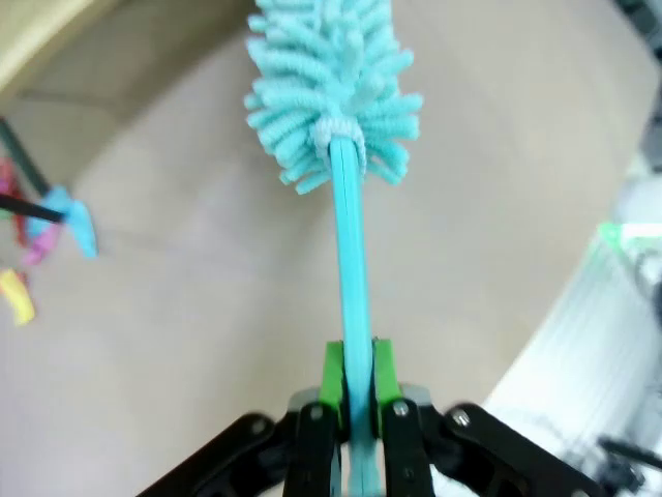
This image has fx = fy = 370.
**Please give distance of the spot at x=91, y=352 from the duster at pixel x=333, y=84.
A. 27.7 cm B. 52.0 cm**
A. 27.7 cm

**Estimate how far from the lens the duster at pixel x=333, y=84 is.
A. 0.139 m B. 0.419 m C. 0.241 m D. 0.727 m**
A. 0.139 m

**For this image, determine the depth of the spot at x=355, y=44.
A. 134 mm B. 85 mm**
A. 134 mm

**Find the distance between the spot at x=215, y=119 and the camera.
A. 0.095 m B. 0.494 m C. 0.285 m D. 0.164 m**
C. 0.285 m

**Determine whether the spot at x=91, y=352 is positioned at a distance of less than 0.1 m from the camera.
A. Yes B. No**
B. No

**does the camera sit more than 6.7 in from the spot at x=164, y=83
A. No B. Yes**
B. Yes

